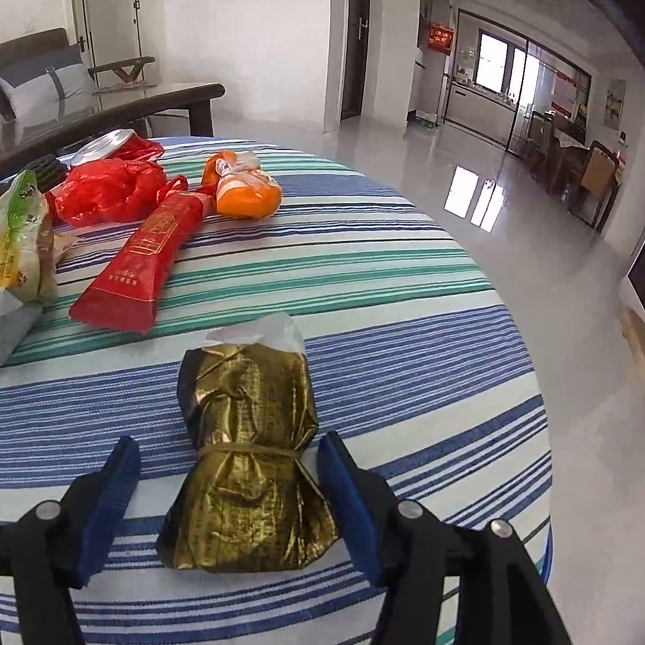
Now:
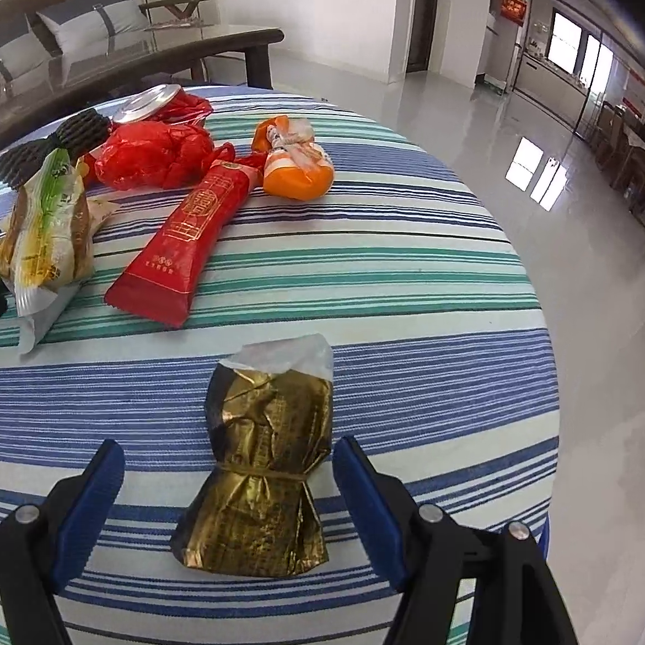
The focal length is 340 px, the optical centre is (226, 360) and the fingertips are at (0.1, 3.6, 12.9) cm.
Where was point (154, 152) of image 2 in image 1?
[112, 186]
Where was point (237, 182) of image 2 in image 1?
[191, 206]
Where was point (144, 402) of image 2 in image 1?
[114, 410]
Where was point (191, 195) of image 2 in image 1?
[149, 217]
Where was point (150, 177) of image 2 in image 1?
[107, 211]
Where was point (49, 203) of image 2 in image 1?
[15, 222]
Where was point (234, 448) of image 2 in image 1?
[212, 428]
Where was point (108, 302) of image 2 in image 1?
[73, 317]
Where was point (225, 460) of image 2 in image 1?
[205, 443]
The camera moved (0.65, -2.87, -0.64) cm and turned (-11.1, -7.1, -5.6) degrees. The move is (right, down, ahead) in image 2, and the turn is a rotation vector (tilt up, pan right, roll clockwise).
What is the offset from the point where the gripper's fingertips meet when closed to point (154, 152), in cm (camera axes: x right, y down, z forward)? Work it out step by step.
Same point in image 1: (112, 186)
Lens distortion: large, but it has little effect on this depth
With the camera's turn undone = (112, 186) rotated by (11.1, 7.1, 5.6) degrees = (168, 90)
Parallax in y = 90 - 152 = -62 px
Pixels from centre = 90 - 360 = -270 px
Depth = (focal length × move down - pixels from centre × move ahead) / parallax = (340 × (-2.87) - (-270) × (-0.64)) / (-62) = (-975.8 - 172.8) / (-62) = -1148.6 / (-62) = 18.5 cm
Right of the camera ≈ -4.6 cm
Down from the camera ≈ -13.4 cm
Offset = (right, down, depth) - fingertips = (-4.6, -13.4, 18.5) - (0.1, 3.6, 12.9) = (-4.7, -17.0, 5.6) cm
If I closed now, would that point be between the fingertips? no
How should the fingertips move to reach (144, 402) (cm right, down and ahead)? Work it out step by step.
Same point in image 1: (114, 410)
Lens distortion: small
With the camera's turn undone = (114, 410) rotated by (11.1, 7.1, 5.6) degrees = (159, 335)
Parallax in y = 335 - 402 = -67 px
Pixels from centre = 335 - 360 = -25 px
Depth = (focal length × move down - pixels from centre × move ahead) / parallax = (340 × (-2.87) - (-25) × (-0.64)) / (-67) = (-975.8 - 16) / (-67) = -991.8 / (-67) = 14.8 cm
Right of the camera = (x - centre x) × depth / focal length = (144 - 226) × 14.8 / 340 = -3.6 cm
Down from the camera = (y - centre y) × depth / focal length = (402 - 360) × 14.8 / 340 = 1.8 cm
Offset = (right, down, depth) - fingertips = (-3.6, 1.8, 14.8) - (0.1, 3.6, 12.9) = (-3.7, -1.8, 1.9) cm
If I closed now, would that point be between the fingertips? no
